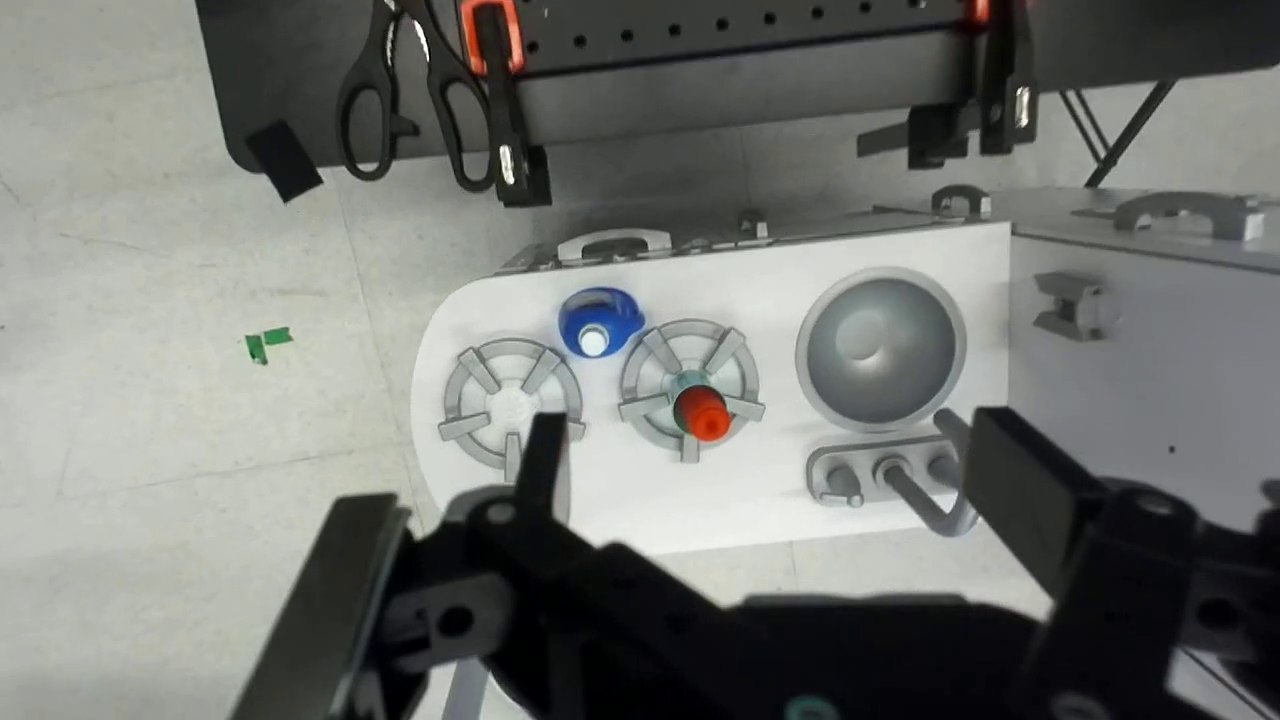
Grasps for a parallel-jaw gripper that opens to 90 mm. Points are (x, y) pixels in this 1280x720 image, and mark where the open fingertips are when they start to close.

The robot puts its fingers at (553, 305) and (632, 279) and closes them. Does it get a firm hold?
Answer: No

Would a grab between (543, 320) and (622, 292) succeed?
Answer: No

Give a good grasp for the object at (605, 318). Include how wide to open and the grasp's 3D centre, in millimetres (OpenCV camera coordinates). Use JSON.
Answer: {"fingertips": [[555, 336], [634, 355]], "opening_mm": 66, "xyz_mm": [-35, -12, 595]}

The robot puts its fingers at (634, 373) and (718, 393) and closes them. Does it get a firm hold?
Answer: No

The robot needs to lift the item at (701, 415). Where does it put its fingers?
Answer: [[664, 417], [737, 401]]

